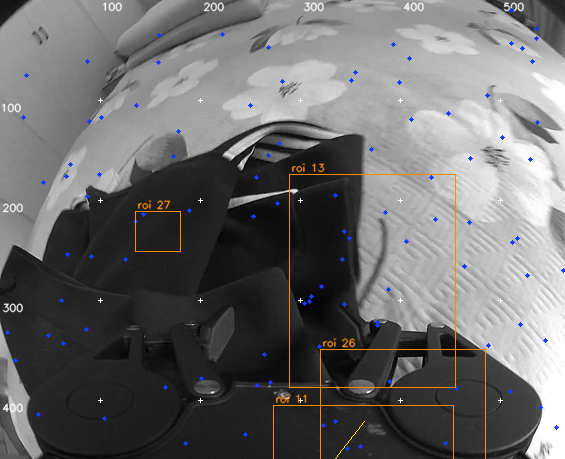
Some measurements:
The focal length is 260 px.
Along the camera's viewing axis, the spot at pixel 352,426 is two inches out.
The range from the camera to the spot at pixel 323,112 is thirteen inches.
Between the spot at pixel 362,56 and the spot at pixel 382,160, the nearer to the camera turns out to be the spot at pixel 382,160.
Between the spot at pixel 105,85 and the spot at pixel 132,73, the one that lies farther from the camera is the spot at pixel 105,85.
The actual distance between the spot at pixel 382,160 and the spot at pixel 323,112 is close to five inches.
